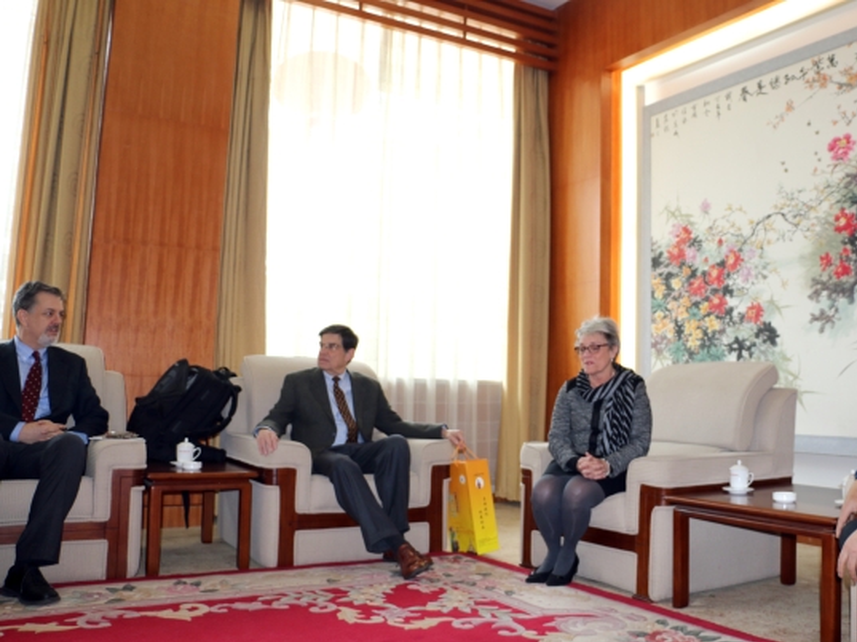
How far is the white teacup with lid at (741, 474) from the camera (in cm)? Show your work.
Opposite edges: (739, 459), (739, 494)
Real span ~ 13.0 cm
Span in pixels = 494 - 459 = 35 px
Focal length ~ 830 px
Depth = focal length * real span / span in pixels = 830 * 13.0 / 35 = 308.3 cm
